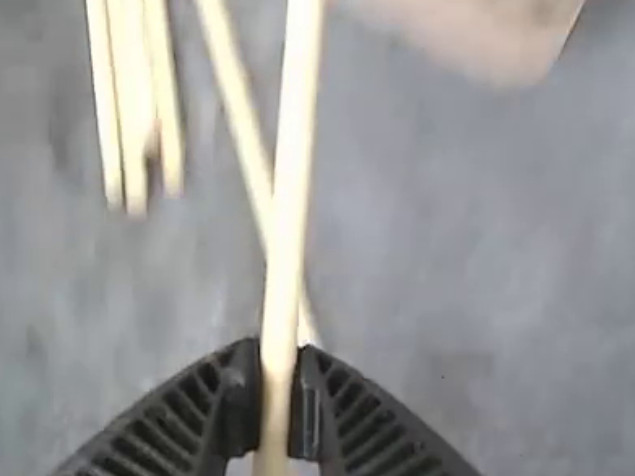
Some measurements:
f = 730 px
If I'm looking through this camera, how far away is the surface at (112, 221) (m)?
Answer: 0.193 metres.
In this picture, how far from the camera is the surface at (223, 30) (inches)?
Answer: 8.1 inches.
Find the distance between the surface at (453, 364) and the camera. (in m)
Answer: 0.194 metres.
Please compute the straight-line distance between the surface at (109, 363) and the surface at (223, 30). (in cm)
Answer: 9.5 centimetres.
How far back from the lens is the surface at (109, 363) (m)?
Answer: 0.186 metres.
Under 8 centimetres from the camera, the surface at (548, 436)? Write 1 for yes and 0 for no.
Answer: 0
